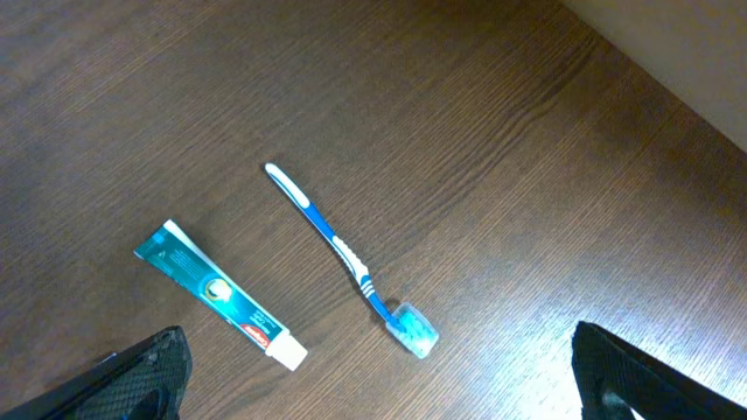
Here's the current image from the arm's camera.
How far are the pincers' tips from the blue-and-white toothbrush? Answer: 18.7 cm
what's the side-to-side gap from the fingers to the toothpaste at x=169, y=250 Answer: left 14.9 cm
Does the TCP fall short of the toothpaste after 10 cm along its heading? Reply YES or NO. Answer: YES
